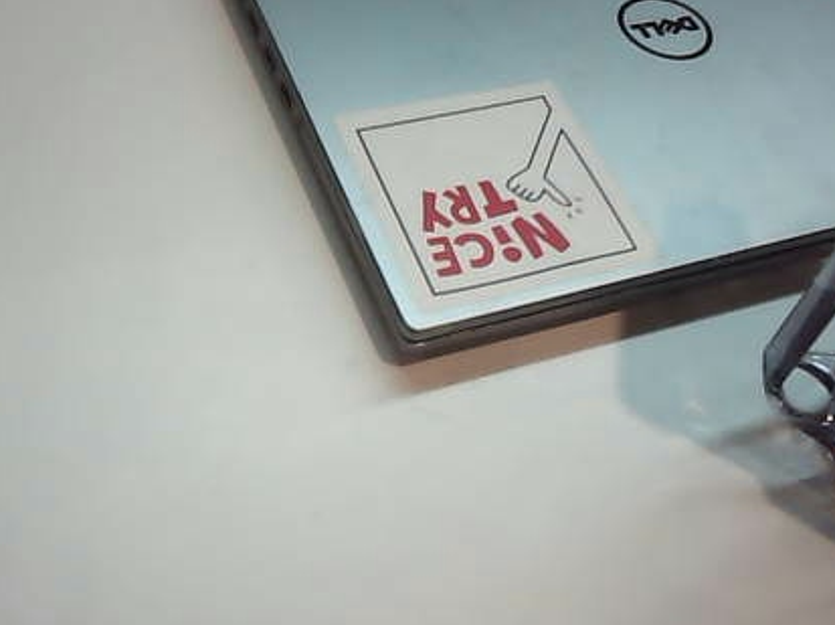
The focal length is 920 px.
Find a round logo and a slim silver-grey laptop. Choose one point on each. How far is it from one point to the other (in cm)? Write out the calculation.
Round logo: at (658, 25), depth ≈ 38.3 cm
Slim silver-grey laptop: at (581, 92), depth ≈ 35.6 cm
Gap across the image ≈ 5.2 cm
Depth gap = 38.3 - 35.6 = 2.7 cm
Straight-line distance = √(gap across the image² + depth gap²) = √(5.2² + 2.7²) = 5.9 cm
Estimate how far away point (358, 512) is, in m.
0.27
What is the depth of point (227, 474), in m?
0.27
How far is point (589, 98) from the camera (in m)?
0.35
